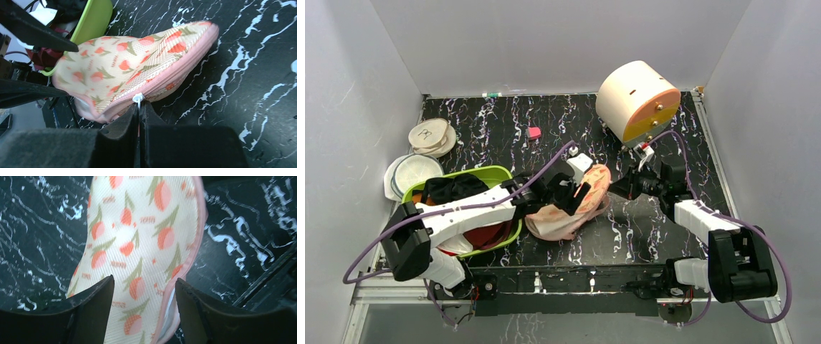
Operator: how far ahead along the gripper direction is the printed fabric seen at (140, 228)
Give it in cm. Number only.
Robot: 7.2
Operator: L/R offset to the printed fabric seen at (140, 228) from the tips? Give it in cm.
Robot: left: 0.5
